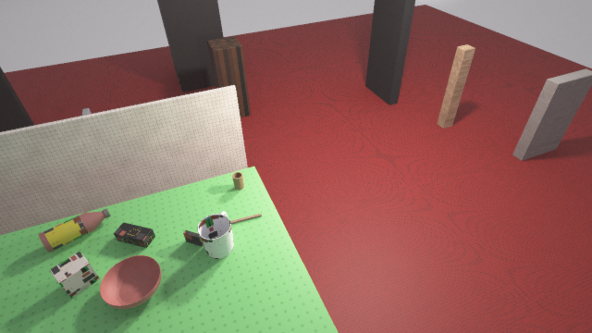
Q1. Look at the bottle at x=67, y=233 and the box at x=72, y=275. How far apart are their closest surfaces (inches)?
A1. About 4.6 in

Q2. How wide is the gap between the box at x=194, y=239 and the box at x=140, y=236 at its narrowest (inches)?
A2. About 4.1 in

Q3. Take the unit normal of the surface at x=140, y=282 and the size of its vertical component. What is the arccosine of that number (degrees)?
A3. About 0°

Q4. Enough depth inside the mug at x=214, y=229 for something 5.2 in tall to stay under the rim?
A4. No

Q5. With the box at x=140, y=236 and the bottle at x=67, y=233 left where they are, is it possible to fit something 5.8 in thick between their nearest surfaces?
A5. No

